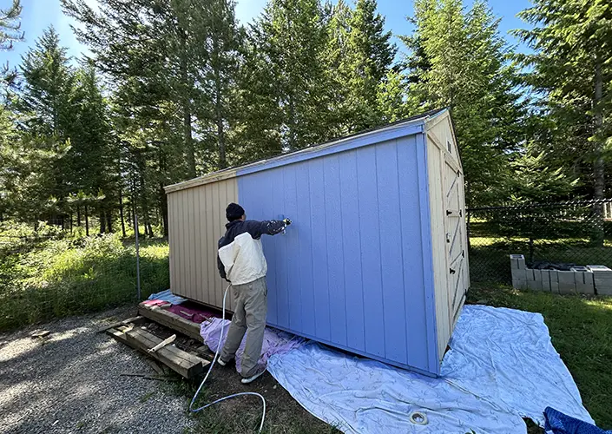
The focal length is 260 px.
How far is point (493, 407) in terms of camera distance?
188 cm

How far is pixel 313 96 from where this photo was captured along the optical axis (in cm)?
937

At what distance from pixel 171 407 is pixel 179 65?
32.7 ft

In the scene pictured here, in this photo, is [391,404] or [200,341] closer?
[391,404]

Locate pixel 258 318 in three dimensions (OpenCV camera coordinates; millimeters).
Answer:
(-465, 994, 2529)

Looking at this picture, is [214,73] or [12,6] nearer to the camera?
[12,6]

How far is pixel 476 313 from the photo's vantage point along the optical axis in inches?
144

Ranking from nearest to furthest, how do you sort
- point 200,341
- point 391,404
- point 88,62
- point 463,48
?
point 391,404 < point 200,341 < point 463,48 < point 88,62

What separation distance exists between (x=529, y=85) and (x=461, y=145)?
171 inches

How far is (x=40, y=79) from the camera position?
1175 centimetres

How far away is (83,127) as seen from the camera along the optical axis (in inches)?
493

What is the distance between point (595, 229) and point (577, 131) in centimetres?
565

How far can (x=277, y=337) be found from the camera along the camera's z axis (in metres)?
3.20

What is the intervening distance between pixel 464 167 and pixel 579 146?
5.47m

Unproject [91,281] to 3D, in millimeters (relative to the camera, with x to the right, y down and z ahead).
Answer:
(-3992, 1204, 4832)

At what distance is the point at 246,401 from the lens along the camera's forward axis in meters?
2.15

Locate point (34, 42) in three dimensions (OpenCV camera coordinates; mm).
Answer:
(-12668, -8155, 12102)

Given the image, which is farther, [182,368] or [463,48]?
[463,48]

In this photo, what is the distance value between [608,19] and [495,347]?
9.42 meters

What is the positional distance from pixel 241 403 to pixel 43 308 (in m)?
4.32

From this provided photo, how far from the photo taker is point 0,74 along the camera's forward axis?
5.44 metres

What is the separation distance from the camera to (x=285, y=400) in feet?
7.01

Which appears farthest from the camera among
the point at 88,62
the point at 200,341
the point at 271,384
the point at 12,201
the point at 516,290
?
the point at 88,62
